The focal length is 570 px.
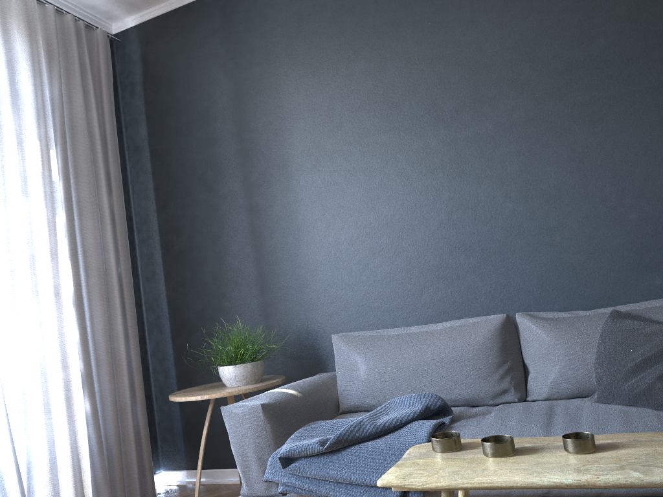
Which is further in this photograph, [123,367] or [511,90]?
[123,367]

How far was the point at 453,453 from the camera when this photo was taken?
1.33 m

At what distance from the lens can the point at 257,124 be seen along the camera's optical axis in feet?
11.1

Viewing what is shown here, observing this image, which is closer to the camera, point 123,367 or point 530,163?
point 530,163

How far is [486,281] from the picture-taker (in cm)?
283

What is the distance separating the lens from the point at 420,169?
298cm

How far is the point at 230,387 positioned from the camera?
2.86 meters

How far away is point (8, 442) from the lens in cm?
246

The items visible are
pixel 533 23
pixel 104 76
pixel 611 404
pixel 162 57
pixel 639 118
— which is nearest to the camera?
pixel 611 404

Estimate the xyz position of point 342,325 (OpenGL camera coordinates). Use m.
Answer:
(0.06, -0.37, -3.13)

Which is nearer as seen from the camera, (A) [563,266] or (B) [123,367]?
(A) [563,266]

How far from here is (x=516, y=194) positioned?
9.15ft

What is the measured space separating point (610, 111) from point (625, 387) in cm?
131

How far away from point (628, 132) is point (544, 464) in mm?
1981

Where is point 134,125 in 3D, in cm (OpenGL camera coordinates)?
(-129, 87, -375)

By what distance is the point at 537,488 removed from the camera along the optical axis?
1.13m

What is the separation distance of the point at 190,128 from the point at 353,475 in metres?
2.41

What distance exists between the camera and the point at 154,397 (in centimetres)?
362

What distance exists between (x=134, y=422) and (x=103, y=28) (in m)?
2.52

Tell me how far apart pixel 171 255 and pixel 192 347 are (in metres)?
0.59

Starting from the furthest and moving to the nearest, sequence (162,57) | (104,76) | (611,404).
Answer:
(162,57)
(104,76)
(611,404)

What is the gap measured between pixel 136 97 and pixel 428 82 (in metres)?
1.94

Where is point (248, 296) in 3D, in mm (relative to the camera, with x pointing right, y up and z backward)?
(-488, -229, -3369)
